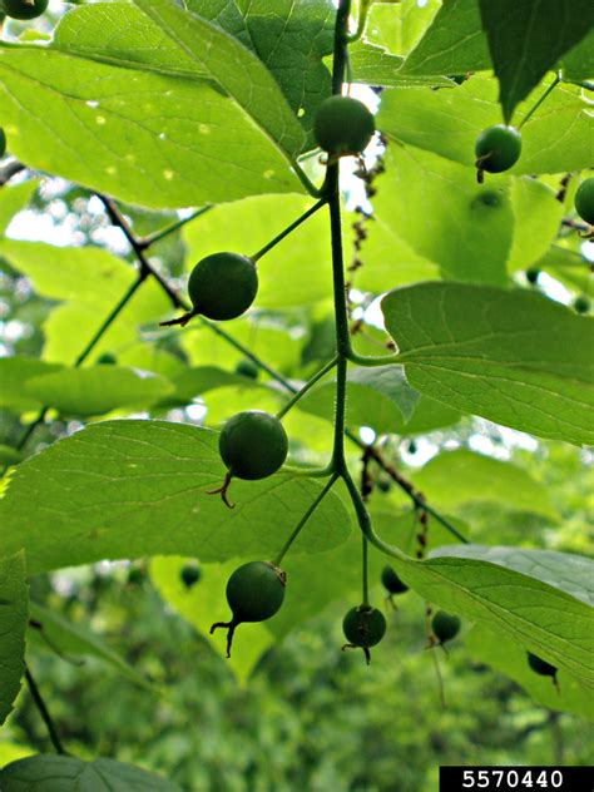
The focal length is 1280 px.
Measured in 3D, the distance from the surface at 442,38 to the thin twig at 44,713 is 12 centimetres.
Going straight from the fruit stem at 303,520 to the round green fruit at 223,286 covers 4 centimetres.
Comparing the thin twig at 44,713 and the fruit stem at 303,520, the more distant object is the thin twig.
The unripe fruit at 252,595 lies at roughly 16 centimetres from the camera.
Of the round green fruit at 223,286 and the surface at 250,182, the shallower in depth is the round green fruit at 223,286.
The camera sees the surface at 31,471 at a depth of 18 centimetres.
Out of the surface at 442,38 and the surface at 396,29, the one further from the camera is the surface at 396,29.
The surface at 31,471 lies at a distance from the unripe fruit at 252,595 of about 4 centimetres.
